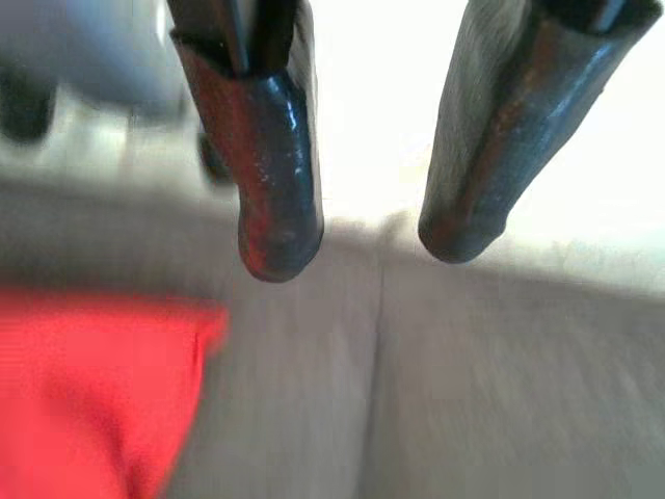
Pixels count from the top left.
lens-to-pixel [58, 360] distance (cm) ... 20.9
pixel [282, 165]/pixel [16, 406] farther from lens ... pixel [16, 406]
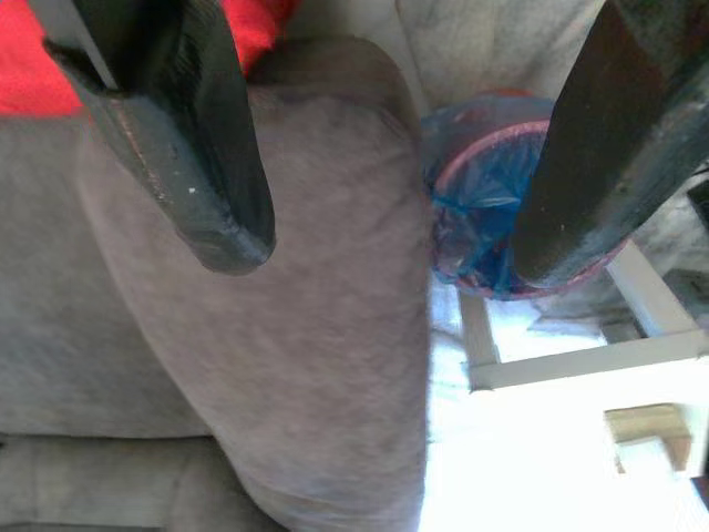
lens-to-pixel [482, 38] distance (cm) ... 68.4
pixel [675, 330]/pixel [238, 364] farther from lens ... pixel [675, 330]
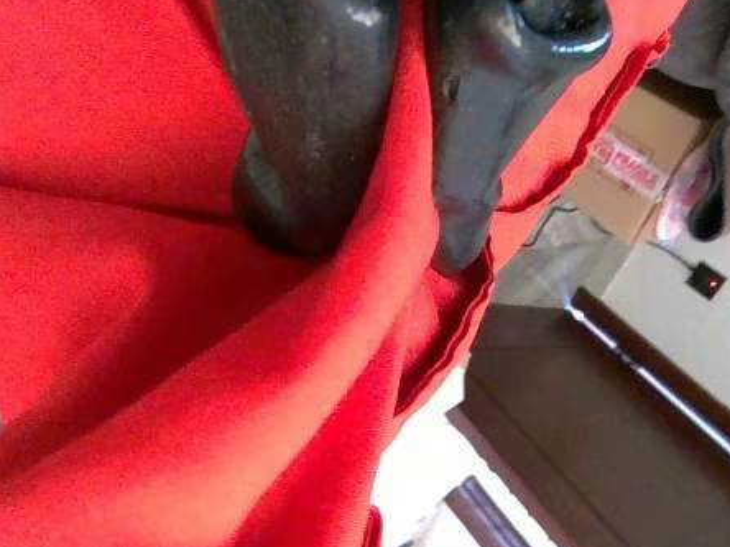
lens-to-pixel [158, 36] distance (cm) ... 8.8
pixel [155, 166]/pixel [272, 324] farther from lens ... pixel [155, 166]
